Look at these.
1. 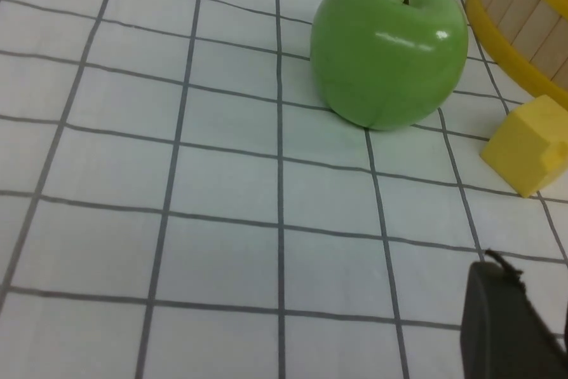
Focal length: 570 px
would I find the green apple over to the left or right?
Right.

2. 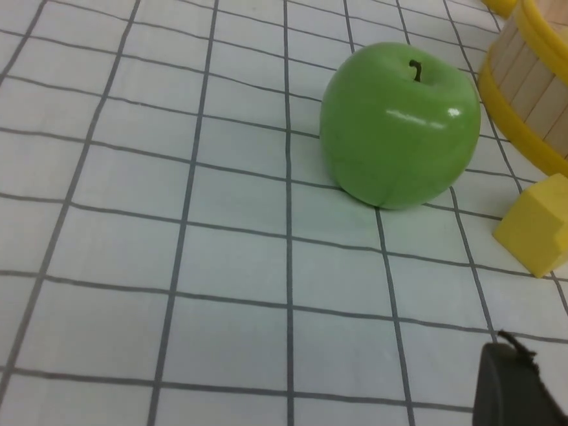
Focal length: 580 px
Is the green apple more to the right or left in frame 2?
Right.

